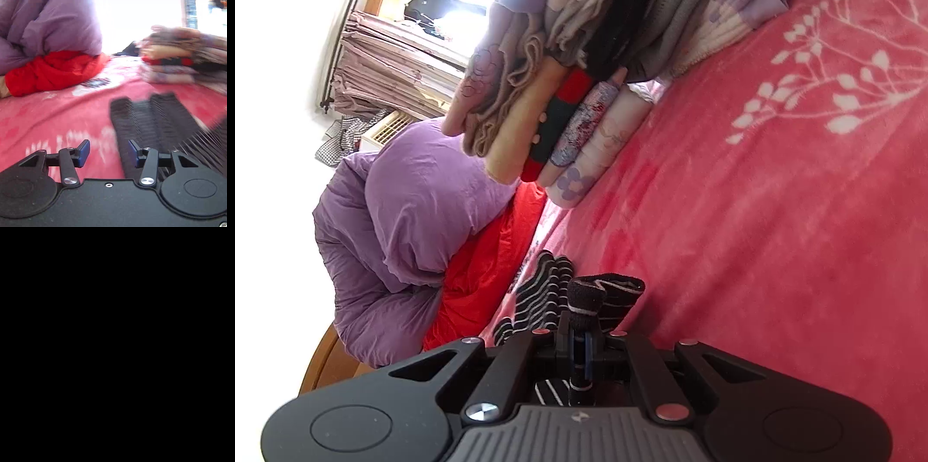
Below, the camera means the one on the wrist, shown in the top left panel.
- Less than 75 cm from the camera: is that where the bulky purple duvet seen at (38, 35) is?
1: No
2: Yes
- 2
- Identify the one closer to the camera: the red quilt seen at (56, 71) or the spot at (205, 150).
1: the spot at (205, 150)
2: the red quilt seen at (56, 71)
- 1
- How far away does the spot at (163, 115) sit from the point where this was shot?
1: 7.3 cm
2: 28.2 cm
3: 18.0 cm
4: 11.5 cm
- 2
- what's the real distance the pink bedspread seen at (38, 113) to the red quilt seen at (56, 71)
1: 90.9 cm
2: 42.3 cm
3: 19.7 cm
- 3
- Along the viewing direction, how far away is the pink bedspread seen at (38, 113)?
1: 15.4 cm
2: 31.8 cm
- 2
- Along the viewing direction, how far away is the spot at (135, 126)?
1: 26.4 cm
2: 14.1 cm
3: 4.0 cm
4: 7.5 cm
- 1
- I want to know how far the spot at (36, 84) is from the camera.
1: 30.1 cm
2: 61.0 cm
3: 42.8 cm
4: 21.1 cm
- 3
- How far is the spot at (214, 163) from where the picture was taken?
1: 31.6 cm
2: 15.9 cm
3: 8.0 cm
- 2
